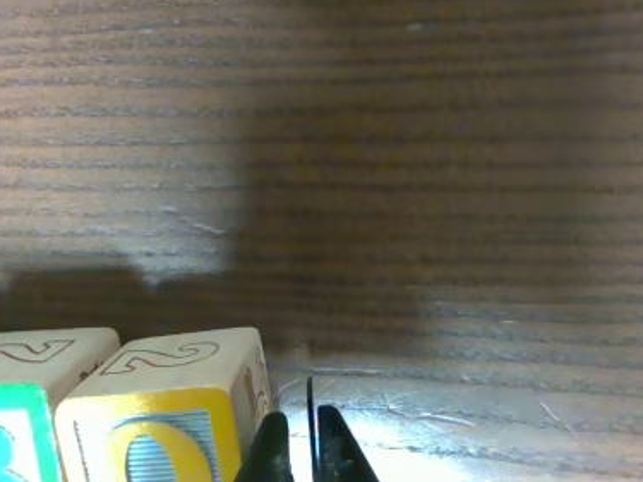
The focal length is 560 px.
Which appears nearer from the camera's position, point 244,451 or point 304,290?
point 244,451

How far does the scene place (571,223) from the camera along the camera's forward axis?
10.8 centimetres

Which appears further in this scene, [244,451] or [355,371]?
[355,371]

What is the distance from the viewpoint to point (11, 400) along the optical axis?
0.279ft

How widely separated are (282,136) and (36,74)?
50 mm

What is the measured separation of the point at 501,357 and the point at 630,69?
58 millimetres

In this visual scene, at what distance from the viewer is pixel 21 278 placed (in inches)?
4.47

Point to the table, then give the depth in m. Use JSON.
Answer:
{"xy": [568, 158], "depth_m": 0.106}

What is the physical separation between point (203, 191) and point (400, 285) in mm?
43

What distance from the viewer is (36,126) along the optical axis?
109 millimetres

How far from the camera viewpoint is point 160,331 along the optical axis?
0.114m

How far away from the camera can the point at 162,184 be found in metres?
0.109

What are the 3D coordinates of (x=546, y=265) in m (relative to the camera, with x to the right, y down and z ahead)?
(0.043, 0.005, 0.109)

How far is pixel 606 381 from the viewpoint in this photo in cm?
11.2

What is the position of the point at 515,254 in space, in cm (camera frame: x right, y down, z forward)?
(3.7, 0.3, 10.9)

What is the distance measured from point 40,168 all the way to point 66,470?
0.059 m

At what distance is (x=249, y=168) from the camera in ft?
0.355

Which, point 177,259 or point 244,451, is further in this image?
point 177,259
